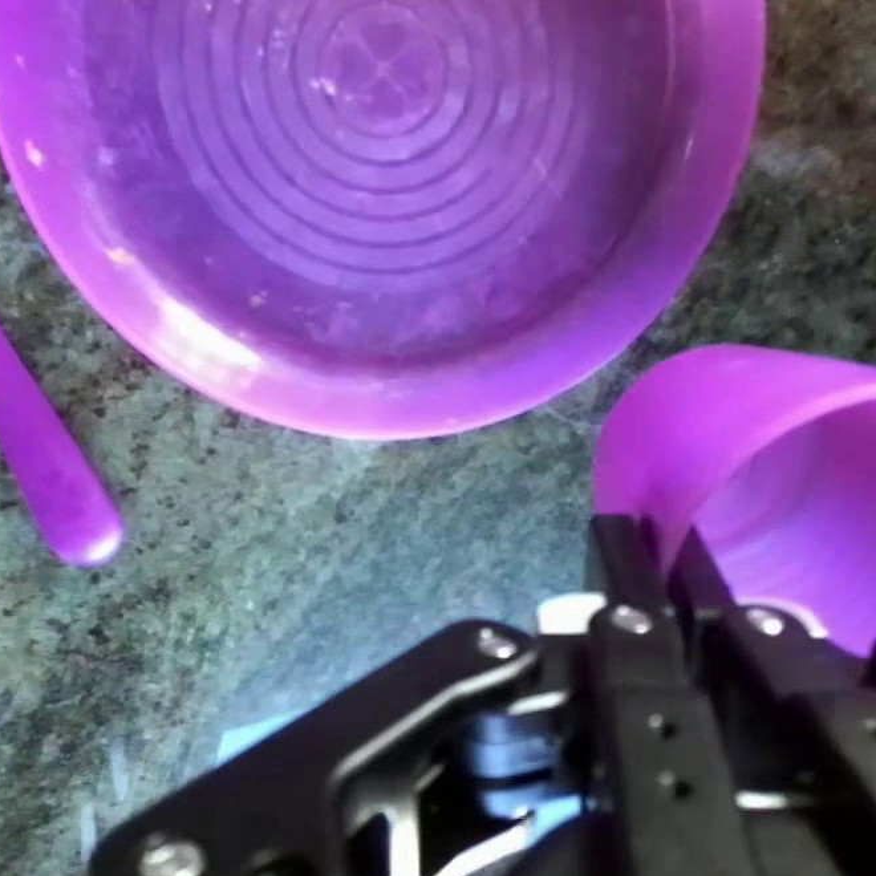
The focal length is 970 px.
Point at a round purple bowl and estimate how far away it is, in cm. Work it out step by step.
Position in the image: (378, 197)
Edge pixels: (31, 219), (718, 219)
Apparent size = 718 - 31 = 687 px
Actual size ≈ 17.1 cm
Distance from the camera = focal length × actual size / apparent size = 970 × 17.1 / 687 = 24.1 cm
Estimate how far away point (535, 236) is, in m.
0.265
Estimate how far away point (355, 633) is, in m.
0.306
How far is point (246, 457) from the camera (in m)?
0.284
